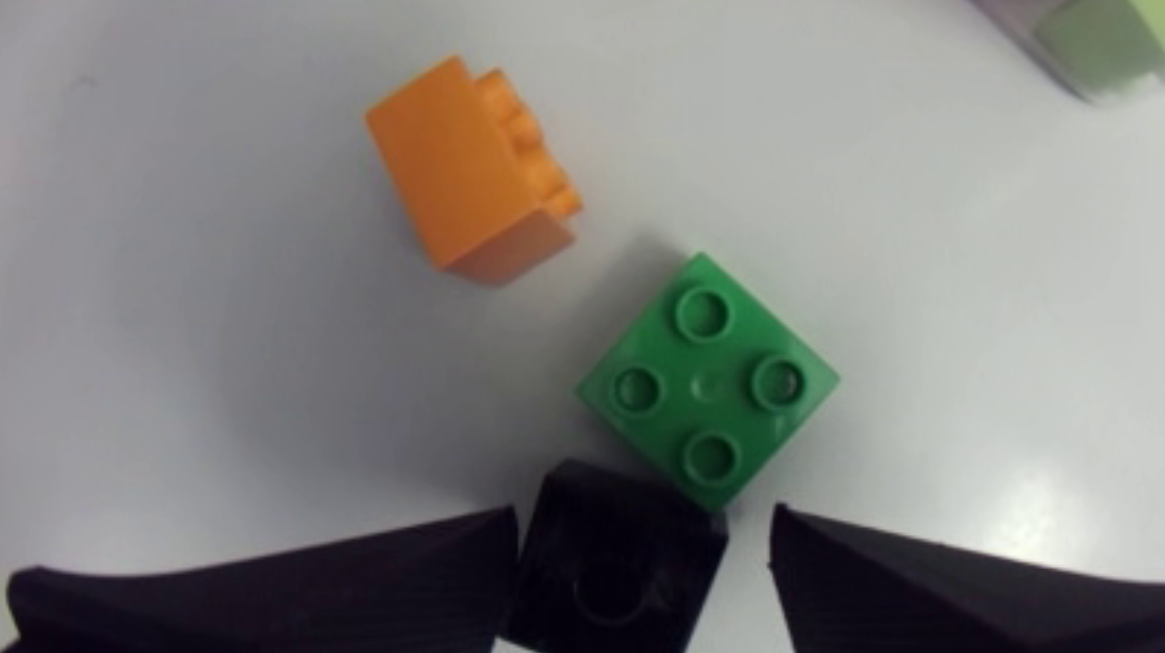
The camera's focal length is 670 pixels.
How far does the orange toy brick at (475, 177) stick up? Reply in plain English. It stands 0.031 meters high.
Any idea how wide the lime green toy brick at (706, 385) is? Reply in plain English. It's about 0.031 meters across.
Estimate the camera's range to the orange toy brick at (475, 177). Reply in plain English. The depth is 0.098 meters.
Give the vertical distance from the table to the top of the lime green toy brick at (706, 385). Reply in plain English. Its top is 0.022 meters up.
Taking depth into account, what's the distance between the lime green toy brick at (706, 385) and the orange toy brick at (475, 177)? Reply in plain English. Looks like 0.049 meters.
